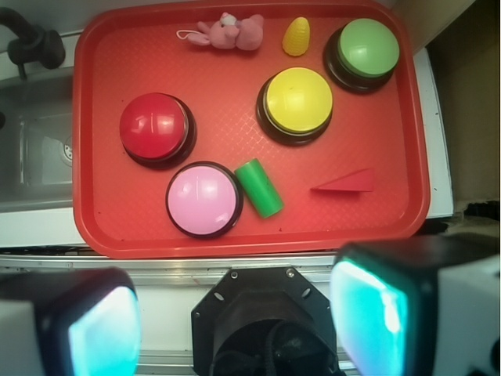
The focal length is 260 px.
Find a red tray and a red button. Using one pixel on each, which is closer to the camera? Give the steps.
Red tray: at (131, 55), depth: about 31.3 cm
Red button: at (153, 124), depth: about 27.1 cm
Comparison: 27.1 < 31.3
Closer: red button
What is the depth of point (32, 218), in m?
0.30
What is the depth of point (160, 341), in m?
0.29
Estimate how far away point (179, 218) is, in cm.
27.0
